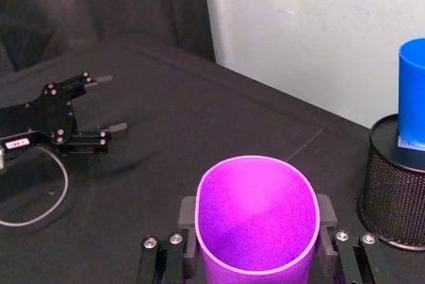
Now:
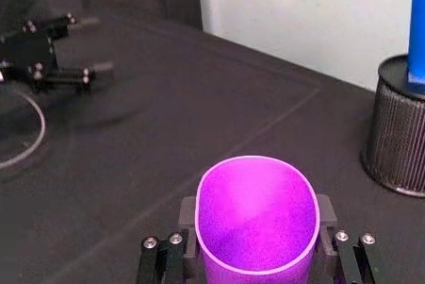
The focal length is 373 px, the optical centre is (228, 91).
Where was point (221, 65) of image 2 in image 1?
[230, 102]
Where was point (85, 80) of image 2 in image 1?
[102, 142]
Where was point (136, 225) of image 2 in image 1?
hidden
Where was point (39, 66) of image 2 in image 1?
[60, 132]
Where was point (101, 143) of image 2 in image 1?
[119, 192]
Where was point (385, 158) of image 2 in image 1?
[379, 214]
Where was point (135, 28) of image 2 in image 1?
[147, 59]
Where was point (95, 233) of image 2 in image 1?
out of view
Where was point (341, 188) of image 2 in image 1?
hidden
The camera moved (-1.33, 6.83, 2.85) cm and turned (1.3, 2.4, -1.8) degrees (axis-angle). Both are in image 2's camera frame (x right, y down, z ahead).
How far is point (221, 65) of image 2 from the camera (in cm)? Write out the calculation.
Match in image 1: (230, 102)
Lens distortion: small
Corrected for the turn = (230, 102) rotated by (-1.3, -2.4, 1.8) degrees = (214, 110)
Shift in y = 110 - 65 = 45 px
Pixels from centre = 110 - 91 = 19 px
Depth = (focal length * move down - pixels from centre * move ahead) / shift = (373 * 6.83 - 19 * 2.85) / 45 = (2547.59 - 54.15) / 45 = 2493.44 / 45 = 55.4 cm
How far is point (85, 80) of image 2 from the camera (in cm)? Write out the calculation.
Match in image 1: (102, 142)
Lens distortion: small
Corrected for the turn = (102, 142) rotated by (-1.3, -2.4, 1.8) degrees = (82, 147)
Shift in y = 147 - 80 = 67 px
Pixels from centre = 147 - 91 = 56 px
Depth = (focal length * move down - pixels from centre * move ahead) / shift = (373 * 6.83 - 56 * 2.85) / 67 = (2547.59 - 159.6) / 67 = 2387.99 / 67 = 35.6 cm
